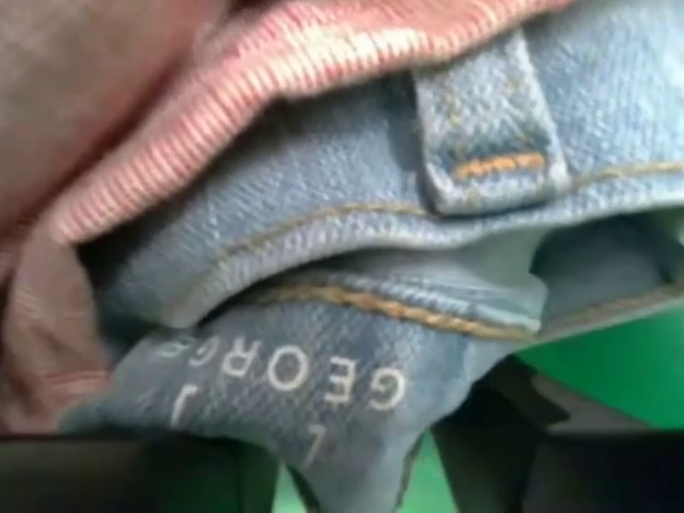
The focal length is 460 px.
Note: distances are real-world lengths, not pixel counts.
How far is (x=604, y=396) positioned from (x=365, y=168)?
0.320 ft

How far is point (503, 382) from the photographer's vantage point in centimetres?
7.1

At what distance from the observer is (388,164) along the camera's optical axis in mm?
66

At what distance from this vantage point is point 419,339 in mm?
65

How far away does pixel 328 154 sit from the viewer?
0.217 ft

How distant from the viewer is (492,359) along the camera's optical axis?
7.1 centimetres

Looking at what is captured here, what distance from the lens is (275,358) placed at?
6.3 cm

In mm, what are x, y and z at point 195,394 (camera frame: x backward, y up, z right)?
(-61, -19, -20)

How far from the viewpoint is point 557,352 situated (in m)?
0.128

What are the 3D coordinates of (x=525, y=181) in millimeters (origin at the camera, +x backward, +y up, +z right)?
(-64, 10, 24)

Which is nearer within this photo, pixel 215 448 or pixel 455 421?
pixel 215 448

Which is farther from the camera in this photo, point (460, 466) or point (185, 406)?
point (460, 466)

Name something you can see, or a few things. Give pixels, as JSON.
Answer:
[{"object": "jeans", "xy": [394, 285]}]

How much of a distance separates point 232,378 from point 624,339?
0.105 meters

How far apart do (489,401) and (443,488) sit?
0.254ft

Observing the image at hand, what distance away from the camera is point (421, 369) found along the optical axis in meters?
0.064
